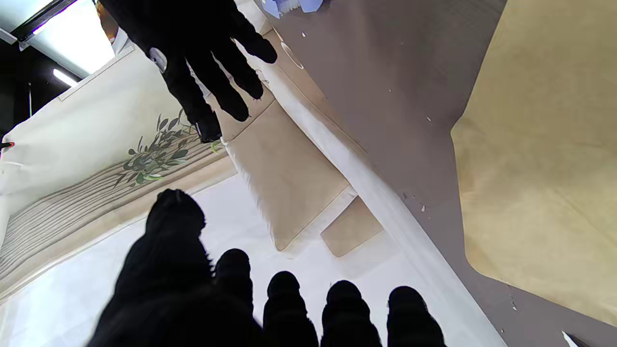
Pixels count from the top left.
Seen from the camera, which is farther off, the spot at pixel (493, 272) or the spot at pixel (236, 133)?
the spot at pixel (236, 133)
How much distance separates the camera from the spot at pixel (177, 167)? Answer in cm. Say it as you would aloud.
seventy-six centimetres
Relative to the camera, is the spot at pixel (217, 254) farther off than the spot at pixel (573, 206)?
yes
Which would the camera see as farther away: the spot at pixel (35, 116) or the spot at pixel (504, 53)?
the spot at pixel (35, 116)
